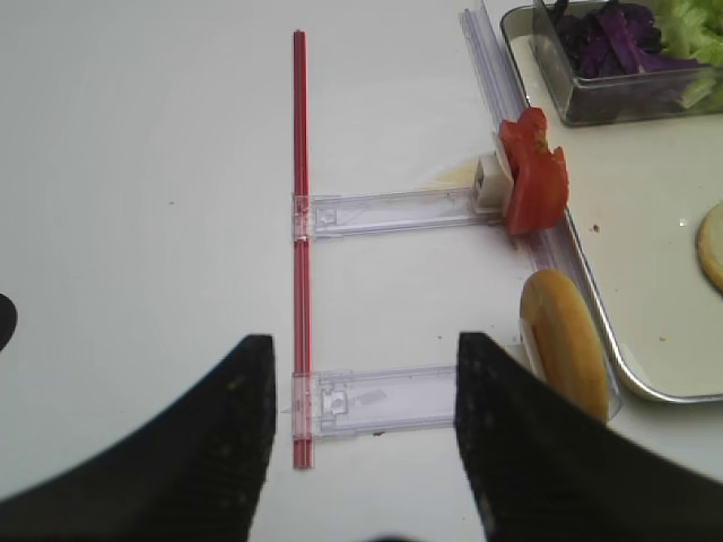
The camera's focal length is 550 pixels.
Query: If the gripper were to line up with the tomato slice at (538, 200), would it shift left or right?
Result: right
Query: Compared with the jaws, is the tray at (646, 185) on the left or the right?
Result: right
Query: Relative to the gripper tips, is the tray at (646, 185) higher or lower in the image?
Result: higher
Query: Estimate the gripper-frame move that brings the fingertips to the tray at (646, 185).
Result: right by 21.2 cm, then down by 4.0 cm, then forward by 29.5 cm
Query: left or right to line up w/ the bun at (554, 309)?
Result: right
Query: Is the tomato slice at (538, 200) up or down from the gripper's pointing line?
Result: down
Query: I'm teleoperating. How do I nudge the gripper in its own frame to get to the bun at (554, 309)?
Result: right by 9.2 cm, then down by 5.6 cm, then forward by 13.3 cm
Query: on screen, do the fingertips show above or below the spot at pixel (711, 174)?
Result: below
